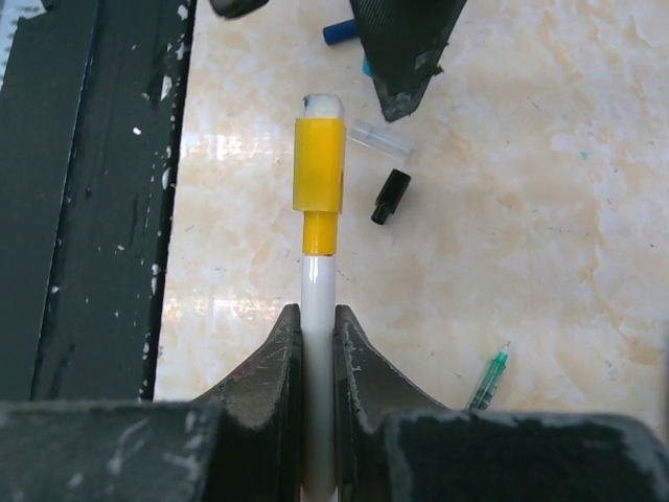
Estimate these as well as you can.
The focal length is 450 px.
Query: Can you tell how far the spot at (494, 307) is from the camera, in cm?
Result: Somewhere near 26.2 centimeters.
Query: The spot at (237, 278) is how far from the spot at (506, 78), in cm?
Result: Best guess: 21.9 centimeters.
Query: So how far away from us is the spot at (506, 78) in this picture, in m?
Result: Looks like 0.300 meters.
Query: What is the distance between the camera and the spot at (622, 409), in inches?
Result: It's about 9.7 inches away.
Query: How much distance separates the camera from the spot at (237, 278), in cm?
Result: It's 26.8 centimeters away.
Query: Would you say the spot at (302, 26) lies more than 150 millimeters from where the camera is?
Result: Yes
